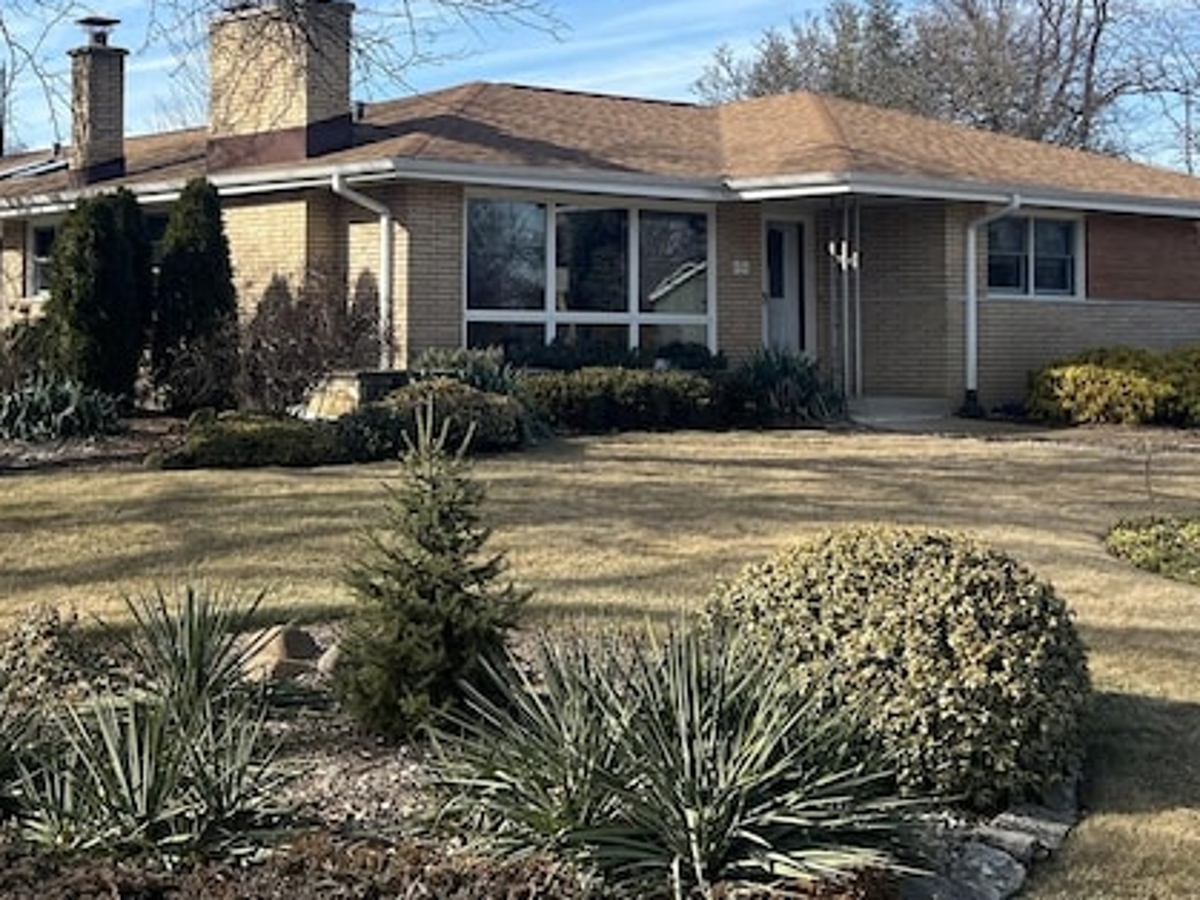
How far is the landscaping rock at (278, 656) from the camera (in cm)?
762.9
